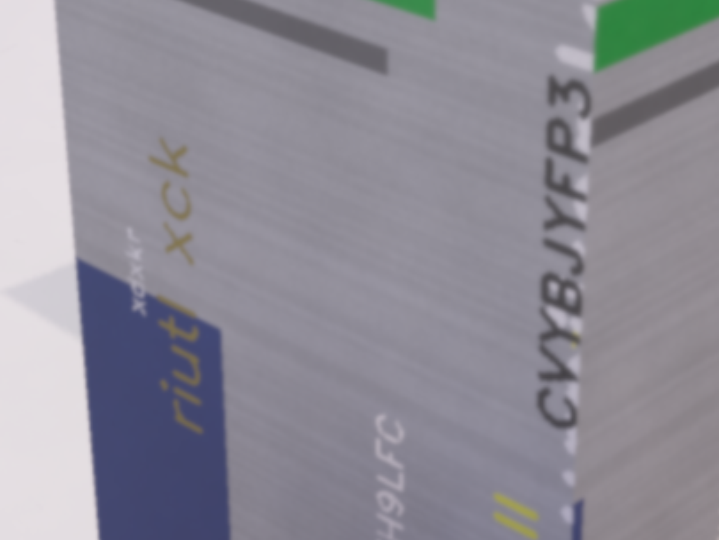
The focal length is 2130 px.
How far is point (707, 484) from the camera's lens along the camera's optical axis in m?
0.285

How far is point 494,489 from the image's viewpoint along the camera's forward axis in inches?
10.68

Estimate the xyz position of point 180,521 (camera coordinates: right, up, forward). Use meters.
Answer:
(-0.028, -0.039, 0.327)

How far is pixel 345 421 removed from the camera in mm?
289

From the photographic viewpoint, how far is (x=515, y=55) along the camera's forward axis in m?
0.243

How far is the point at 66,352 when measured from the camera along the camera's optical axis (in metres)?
0.519

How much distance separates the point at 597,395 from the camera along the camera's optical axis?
25.8 centimetres

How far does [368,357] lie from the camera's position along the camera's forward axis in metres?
0.280

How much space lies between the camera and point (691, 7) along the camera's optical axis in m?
0.245

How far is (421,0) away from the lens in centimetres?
25.0
